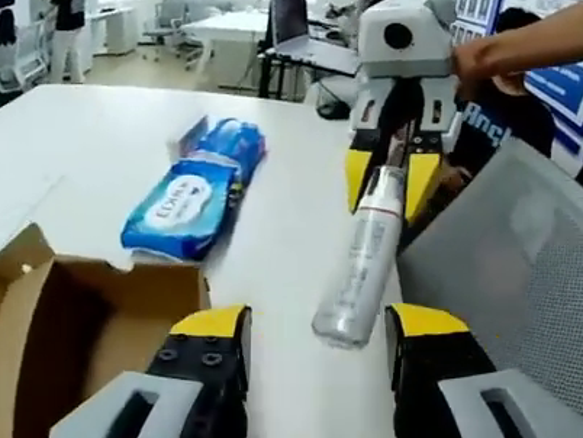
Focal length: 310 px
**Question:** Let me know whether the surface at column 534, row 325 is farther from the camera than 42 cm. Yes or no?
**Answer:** no

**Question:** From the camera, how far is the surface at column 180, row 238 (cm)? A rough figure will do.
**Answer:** The depth is 32 cm.

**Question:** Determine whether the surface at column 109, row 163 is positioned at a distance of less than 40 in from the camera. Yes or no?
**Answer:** yes

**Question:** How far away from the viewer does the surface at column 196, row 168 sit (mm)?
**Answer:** Its depth is about 431 mm.

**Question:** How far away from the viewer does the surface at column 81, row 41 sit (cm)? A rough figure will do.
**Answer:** It's about 257 cm away.

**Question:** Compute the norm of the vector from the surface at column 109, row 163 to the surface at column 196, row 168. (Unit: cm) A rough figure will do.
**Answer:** ~21 cm

